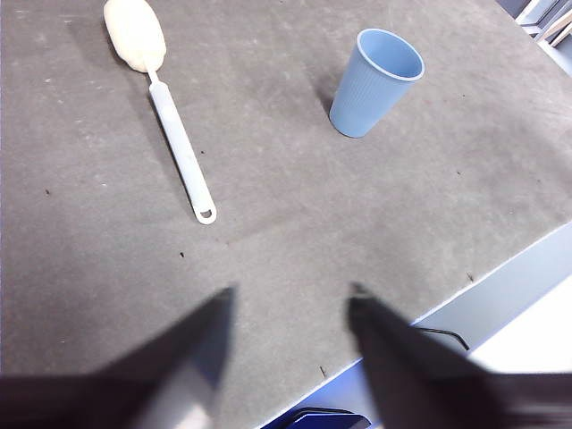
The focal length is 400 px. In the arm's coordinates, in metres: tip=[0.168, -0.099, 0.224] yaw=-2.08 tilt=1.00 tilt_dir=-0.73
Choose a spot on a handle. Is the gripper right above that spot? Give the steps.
Handle: at (203, 206)
Spot straight below the gripper: (199, 421)
Error right in the picture ~ -0.021 m
Error up in the picture ~ 0.177 m
Picture right, in the arm's axes = (cos(yaw), sin(yaw)) = (cos(-2.08), sin(-2.08)) = (-0.487, -0.873)
Picture up, in the arm's axes = (-sin(yaw), cos(yaw)) = (0.873, -0.487)
Move = error right * picture right + error up * picture up = -0.021 * (-0.487, -0.873) + 0.177 * (0.873, -0.487) = (0.165, -0.068) m
Target = tip + move = (0.168, -0.099) + (0.165, -0.068) = (0.333, -0.167) m
Distance to move = sqrt(0.165**2 + (-0.068)**2) = 0.178 m
Lined up (within 0.02 m)? 0.178 >= 0.02, so no
